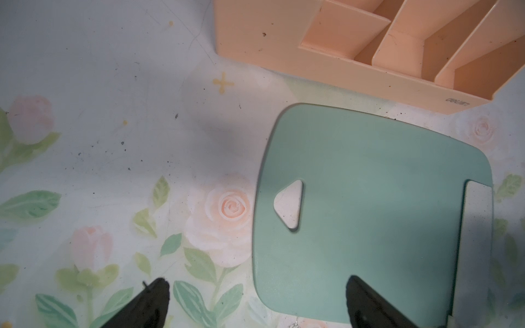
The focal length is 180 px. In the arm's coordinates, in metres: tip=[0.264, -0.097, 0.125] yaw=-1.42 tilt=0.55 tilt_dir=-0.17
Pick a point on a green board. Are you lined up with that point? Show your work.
Green board: pixel (383, 173)
Going straight down, the gripper lands at: (239, 220)
Gap right in the picture ≈ 0.189 m
Gap up in the picture ≈ 0.050 m
Picture right, in the arm's axes = (cos(yaw), sin(yaw)) = (cos(-1.42), sin(-1.42)) = (0.150, -0.989)
Picture up, in the arm's axes = (-sin(yaw), cos(yaw)) = (0.989, 0.150)
Move = gap right × picture right + gap up × picture up = 0.189 × (0.150, -0.989) + 0.050 × (0.989, 0.150) = (0.078, -0.179) m
Goal = tip + move = (0.264, -0.097) + (0.078, -0.179) = (0.342, -0.276) m
Length of the move = √(0.078² + (-0.179)²) = 0.195 m
Lined up (within 0.02 m)? 0.195 ≥ 0.02, so no
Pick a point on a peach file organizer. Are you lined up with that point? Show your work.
Peach file organizer: pixel (432, 55)
Going straight down, the gripper lands at: (239, 220)
Gap right in the picture ≈ 0.220 m
Gap up in the picture ≈ 0.179 m
Picture right, in the arm's axes = (cos(yaw), sin(yaw)) = (cos(-1.42), sin(-1.42)) = (0.150, -0.989)
Picture up, in the arm's axes = (-sin(yaw), cos(yaw)) = (0.989, 0.150)
Move = gap right × picture right + gap up × picture up = 0.220 × (0.150, -0.989) + 0.179 × (0.989, 0.150) = (0.210, -0.191) m
Goal = tip + move = (0.264, -0.097) + (0.210, -0.191) = (0.474, -0.288) m
Length of the move = √(0.210² + (-0.191)²) = 0.284 m
Lined up (within 0.02 m)? 0.284 ≥ 0.02, so no
